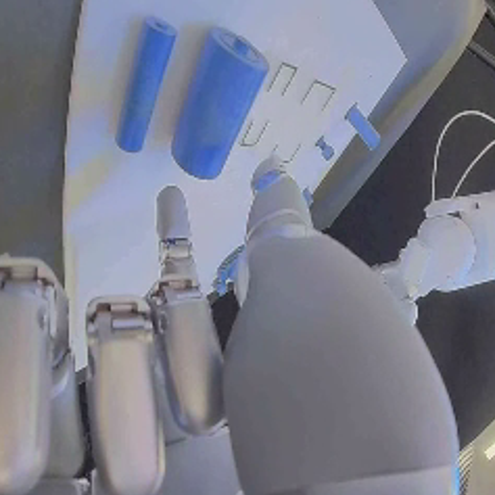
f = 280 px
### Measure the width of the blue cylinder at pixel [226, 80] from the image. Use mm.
30mm

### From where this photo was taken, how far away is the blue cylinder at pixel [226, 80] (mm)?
121mm

